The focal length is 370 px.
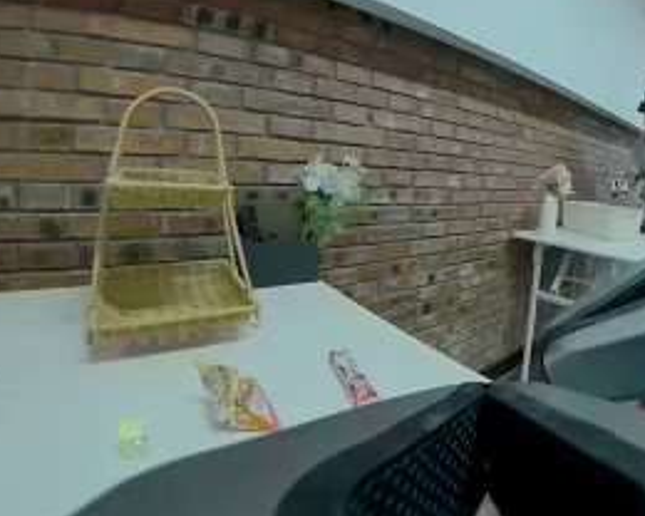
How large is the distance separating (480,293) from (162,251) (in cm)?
116.6

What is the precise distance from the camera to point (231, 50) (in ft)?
2.804

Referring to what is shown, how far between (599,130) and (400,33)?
159.2 cm

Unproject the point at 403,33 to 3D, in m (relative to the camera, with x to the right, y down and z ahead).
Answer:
(0.206, -0.693, 1.028)

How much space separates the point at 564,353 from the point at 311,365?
16.75 inches

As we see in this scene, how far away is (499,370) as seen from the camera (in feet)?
5.514

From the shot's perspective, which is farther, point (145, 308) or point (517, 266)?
point (517, 266)

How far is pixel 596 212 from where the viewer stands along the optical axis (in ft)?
4.149

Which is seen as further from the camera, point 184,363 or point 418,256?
point 418,256

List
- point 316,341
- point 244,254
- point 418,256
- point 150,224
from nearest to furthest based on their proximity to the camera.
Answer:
point 316,341 → point 244,254 → point 150,224 → point 418,256

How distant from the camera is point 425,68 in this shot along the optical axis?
3.603 ft

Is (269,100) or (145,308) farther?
(269,100)

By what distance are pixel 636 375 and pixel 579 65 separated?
182.6 centimetres

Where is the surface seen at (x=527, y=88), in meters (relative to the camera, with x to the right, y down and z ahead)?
(0.843, -0.746, 1.343)

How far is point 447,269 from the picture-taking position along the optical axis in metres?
1.353

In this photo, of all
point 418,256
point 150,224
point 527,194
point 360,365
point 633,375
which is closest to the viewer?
point 633,375

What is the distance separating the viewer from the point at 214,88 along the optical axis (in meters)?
0.866

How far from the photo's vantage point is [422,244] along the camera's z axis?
1.267 m

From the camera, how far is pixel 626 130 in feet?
6.379

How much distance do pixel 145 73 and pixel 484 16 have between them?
98.8cm

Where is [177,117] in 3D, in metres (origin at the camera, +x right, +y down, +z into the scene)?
(-0.339, -0.299, 0.851)

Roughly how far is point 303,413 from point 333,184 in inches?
20.67

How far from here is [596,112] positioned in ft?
5.377
